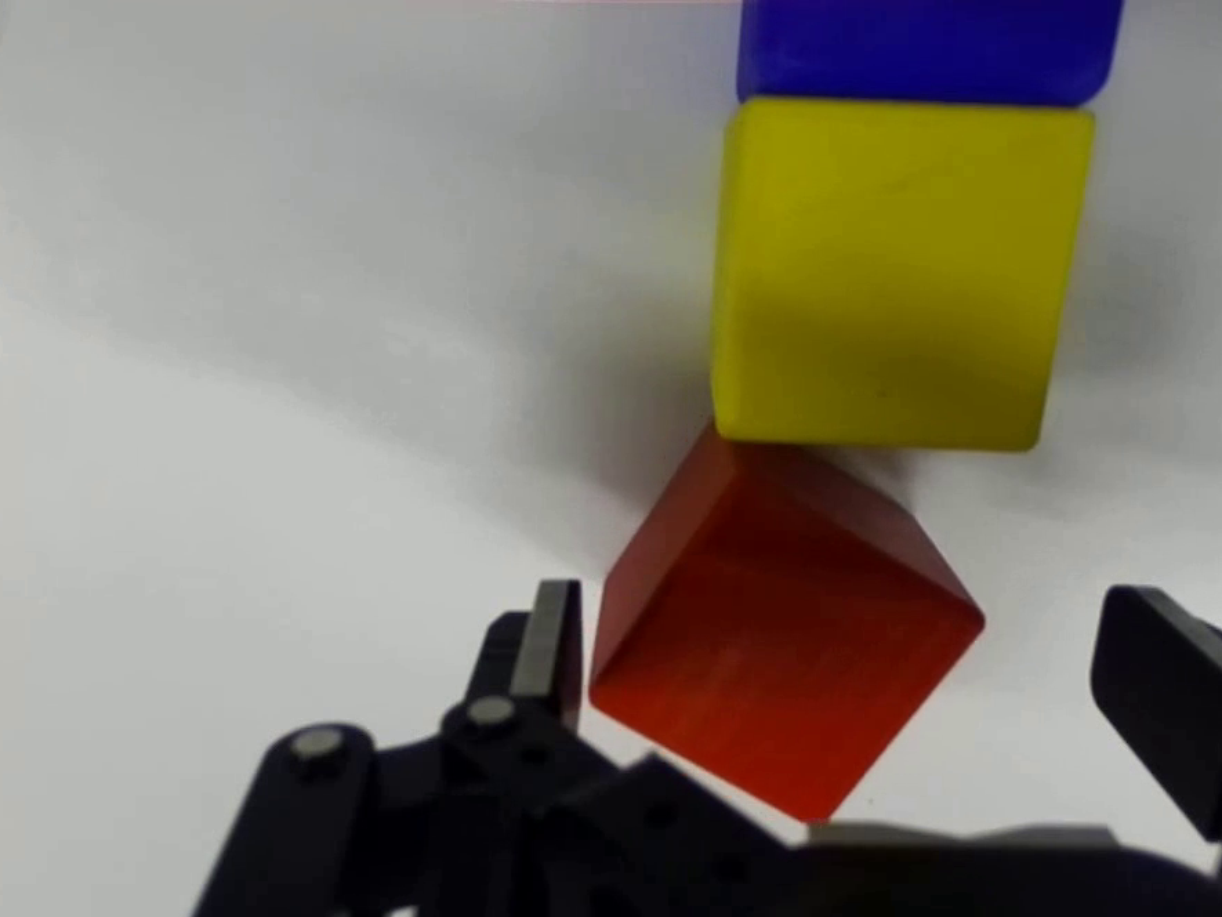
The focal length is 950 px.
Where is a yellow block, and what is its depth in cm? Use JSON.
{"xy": [902, 205], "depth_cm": 13.5}
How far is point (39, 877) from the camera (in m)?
0.237
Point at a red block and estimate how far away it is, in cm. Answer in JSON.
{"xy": [791, 619], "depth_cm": 15.5}
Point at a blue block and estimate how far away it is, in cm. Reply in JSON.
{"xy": [852, 50], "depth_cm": 12.9}
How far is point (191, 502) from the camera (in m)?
0.205
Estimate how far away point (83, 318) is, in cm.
19.3
